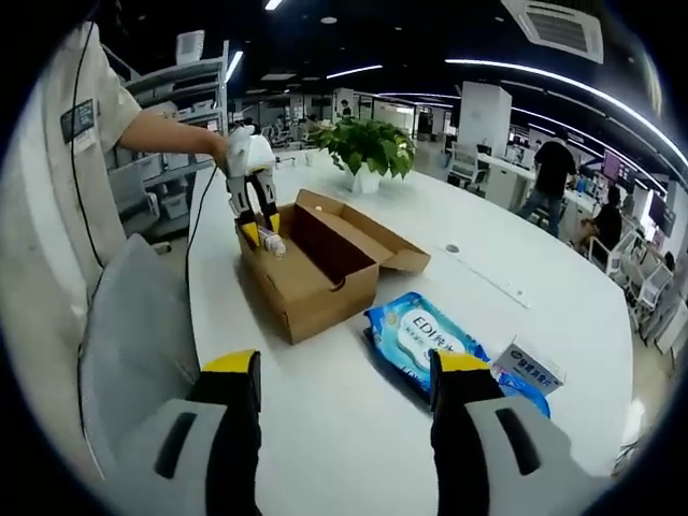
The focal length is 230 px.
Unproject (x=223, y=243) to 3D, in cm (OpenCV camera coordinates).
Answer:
(-32.0, -2.8, 53.5)

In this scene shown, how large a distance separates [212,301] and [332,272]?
24.3 centimetres

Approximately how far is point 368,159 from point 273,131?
614.9cm

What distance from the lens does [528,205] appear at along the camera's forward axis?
1.98 metres

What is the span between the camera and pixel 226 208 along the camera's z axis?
73.1 centimetres

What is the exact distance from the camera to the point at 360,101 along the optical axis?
215.11 inches

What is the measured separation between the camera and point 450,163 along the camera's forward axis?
3047 millimetres

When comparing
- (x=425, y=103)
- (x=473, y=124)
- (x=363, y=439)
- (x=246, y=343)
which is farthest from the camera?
(x=425, y=103)

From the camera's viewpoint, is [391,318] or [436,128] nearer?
[391,318]

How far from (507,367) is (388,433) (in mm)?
198

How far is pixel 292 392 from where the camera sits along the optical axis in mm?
246

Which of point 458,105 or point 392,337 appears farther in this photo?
point 458,105

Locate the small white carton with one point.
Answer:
(527, 366)

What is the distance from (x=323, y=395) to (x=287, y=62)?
20.261 ft

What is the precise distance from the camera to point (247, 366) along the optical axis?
86mm

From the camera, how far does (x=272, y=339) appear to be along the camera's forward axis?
31.5 centimetres

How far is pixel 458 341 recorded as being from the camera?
27.1 cm

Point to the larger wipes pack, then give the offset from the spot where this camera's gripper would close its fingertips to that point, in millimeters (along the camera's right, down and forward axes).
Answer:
(425, 339), offset (97, 60, 151)

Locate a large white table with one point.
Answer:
(355, 430)

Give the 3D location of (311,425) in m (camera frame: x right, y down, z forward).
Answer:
(-0.040, 0.203, 0.210)
